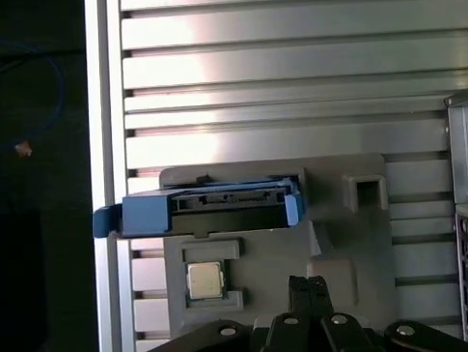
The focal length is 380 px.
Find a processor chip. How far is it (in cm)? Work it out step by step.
Pixel: (205, 277)
Edge pixels: (203, 263), (206, 298)
Apparent span = sqrt((206 - 203)^2 + (298 - 263)^2) = 35 px
Real span: about 3.2 cm
Depth = focal length * real span / apparent span = 380 * 3.2 / 35 = 34.7 cm
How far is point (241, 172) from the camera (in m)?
0.367
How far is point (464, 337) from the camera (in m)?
0.347
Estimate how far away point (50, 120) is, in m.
1.189
